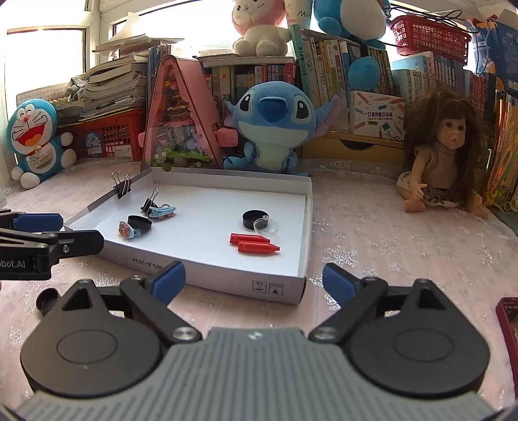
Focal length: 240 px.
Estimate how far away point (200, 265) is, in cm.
20.2
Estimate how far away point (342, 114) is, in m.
0.473
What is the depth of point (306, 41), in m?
0.449
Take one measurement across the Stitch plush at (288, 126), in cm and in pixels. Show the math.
True size ≈ 20.2 cm
Edge pixels: (224, 123), (327, 129)
Apparent size = √((327 − 224)² + (129 − 123)²) = 103 px
